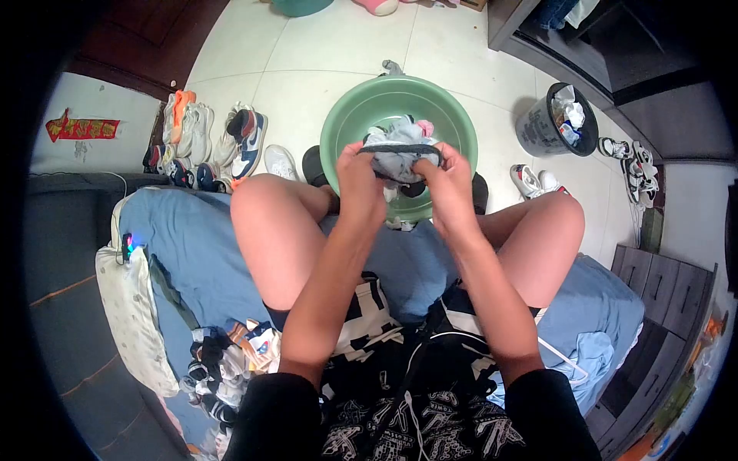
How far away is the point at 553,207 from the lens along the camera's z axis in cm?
33.2

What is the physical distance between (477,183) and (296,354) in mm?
799

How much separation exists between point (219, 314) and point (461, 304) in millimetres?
583

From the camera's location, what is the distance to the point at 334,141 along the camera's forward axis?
2.196ft

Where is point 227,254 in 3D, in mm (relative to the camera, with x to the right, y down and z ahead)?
(-336, 33, 428)

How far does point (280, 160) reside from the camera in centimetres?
75.7

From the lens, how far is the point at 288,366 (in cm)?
29.4

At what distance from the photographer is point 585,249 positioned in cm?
96.0

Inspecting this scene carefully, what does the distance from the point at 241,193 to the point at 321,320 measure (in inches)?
8.92

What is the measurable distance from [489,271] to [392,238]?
1.054 ft

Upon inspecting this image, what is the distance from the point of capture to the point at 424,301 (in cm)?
46.7

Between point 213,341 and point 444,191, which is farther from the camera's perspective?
point 213,341

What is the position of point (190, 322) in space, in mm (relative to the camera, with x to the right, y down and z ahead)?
(-572, 247, 488)

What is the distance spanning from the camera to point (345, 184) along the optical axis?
27.8 centimetres

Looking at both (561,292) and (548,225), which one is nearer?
(548,225)

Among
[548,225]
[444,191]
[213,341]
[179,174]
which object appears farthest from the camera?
[179,174]

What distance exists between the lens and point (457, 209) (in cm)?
27.5

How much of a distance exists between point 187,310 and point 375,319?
0.572 m

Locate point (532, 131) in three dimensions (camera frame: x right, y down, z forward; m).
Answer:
(0.571, -0.413, 0.709)

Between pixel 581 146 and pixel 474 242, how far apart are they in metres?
0.790

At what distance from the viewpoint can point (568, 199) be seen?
325 mm

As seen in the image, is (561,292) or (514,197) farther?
(514,197)

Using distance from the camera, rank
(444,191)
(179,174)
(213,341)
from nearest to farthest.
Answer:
1. (444,191)
2. (213,341)
3. (179,174)
